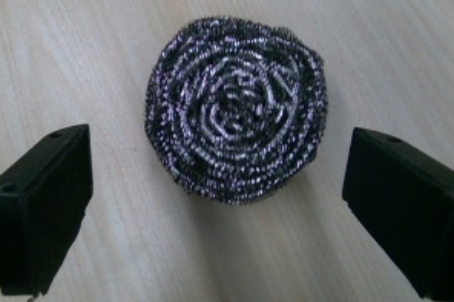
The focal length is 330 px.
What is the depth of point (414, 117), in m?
0.125
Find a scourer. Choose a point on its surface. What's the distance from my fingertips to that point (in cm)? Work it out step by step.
Where the fingertips would meet: pixel (211, 137), depth ≈ 11.2 cm
Scourer: pixel (235, 118), depth ≈ 9.6 cm
Ahead = object depth − fingertip depth = 9.6 − 11.2 = -1.6 cm
Right of the fingertips ≈ 0.6 cm
Down from the fingertips ≈ -0.6 cm
Distance = √(ahead² + right² + down²) = √((-1.6)² + 0.6² + (-0.6)²) = 1.8 cm
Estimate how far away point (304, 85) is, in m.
0.096
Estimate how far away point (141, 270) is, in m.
0.135
